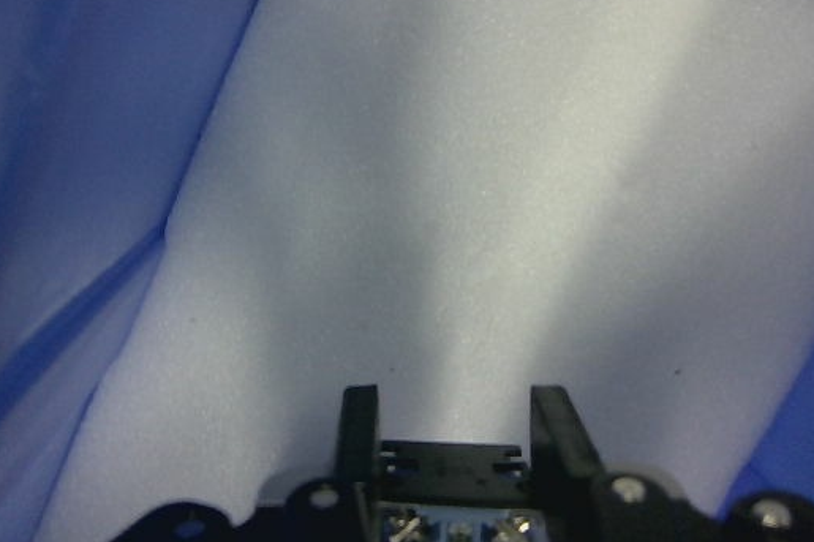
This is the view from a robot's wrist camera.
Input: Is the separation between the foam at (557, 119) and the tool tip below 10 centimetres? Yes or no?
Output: Yes.
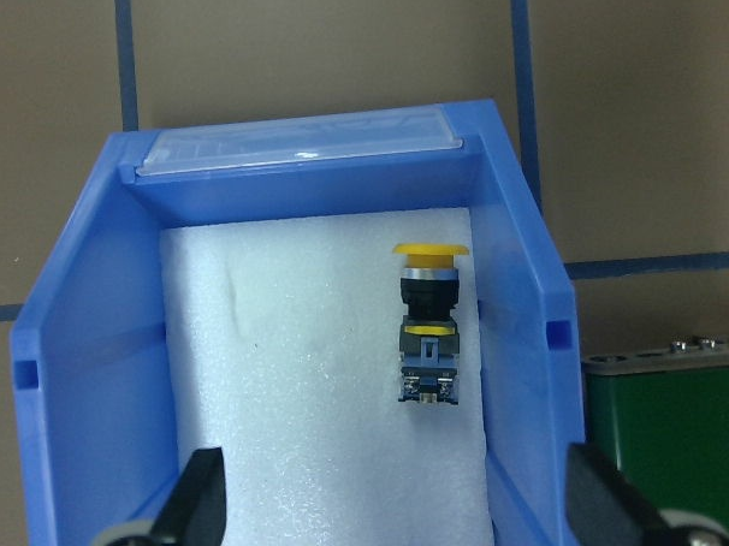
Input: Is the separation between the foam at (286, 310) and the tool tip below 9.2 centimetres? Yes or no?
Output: No.
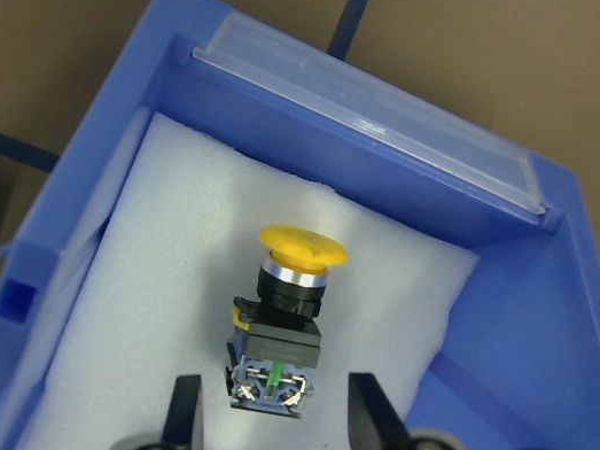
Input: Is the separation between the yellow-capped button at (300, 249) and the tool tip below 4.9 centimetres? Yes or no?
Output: No.
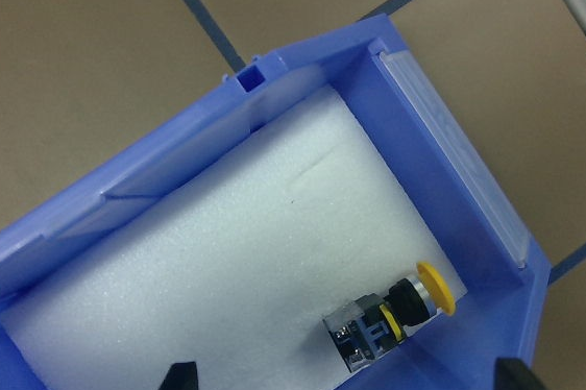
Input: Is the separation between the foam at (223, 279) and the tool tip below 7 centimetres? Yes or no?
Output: No.
